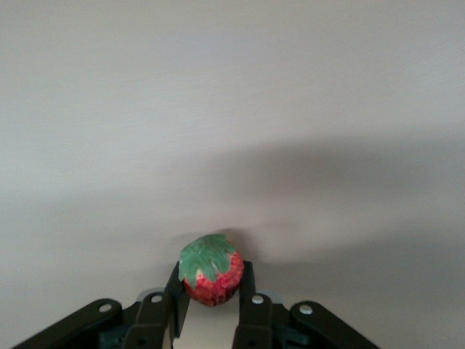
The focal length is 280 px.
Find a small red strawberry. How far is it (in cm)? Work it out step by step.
Position in the image: (211, 262)
Edge pixels: (194, 241), (228, 299)
Span in the image = sqrt((228 - 194)**2 + (299 - 241)**2) = 67 px
True span ~ 3.2 cm
Depth = focal length * true span / span in the image = 280 * 3.2 / 67 = 13.4 cm
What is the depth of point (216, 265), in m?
0.128
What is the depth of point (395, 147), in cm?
14.1
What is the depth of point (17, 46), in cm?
15.6
